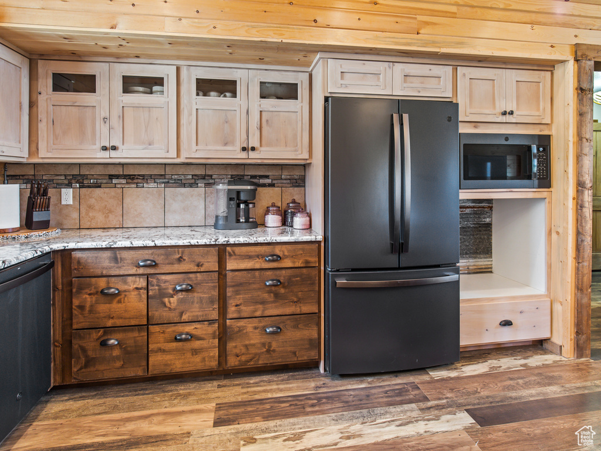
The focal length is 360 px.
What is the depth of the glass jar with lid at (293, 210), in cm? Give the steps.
Opposite edges: (299, 202), (283, 224)
Actual size: about 20.2 cm
Size in pixels = sqrt((299 - 283)^2 + (224 - 202)^2) = 27 px
Distance from the camera = focal length * actual size / size in pixels = 360 * 20.2 / 27 = 269.3 cm
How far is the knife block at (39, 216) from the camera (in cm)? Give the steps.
Opposite edges: (37, 198), (37, 229)
Actual size: about 20.2 cm
Size in pixels = 229 - 198 = 31 px
Distance from the camera = focal length * actual size / size in pixels = 360 * 20.2 / 31 = 234.6 cm
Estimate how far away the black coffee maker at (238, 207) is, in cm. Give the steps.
Opposite edges: (235, 179), (235, 229)
Actual size: about 34.2 cm
Size in pixels = 229 - 179 = 50 px
Distance from the camera = focal length * actual size / size in pixels = 360 * 34.2 / 50 = 246.2 cm
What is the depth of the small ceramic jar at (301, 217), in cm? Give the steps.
Opposite edges: (301, 208), (301, 229)
Actual size: about 14.4 cm
Size in pixels = 229 - 208 = 21 px
Distance from the camera = focal length * actual size / size in pixels = 360 * 14.4 / 21 = 246.9 cm
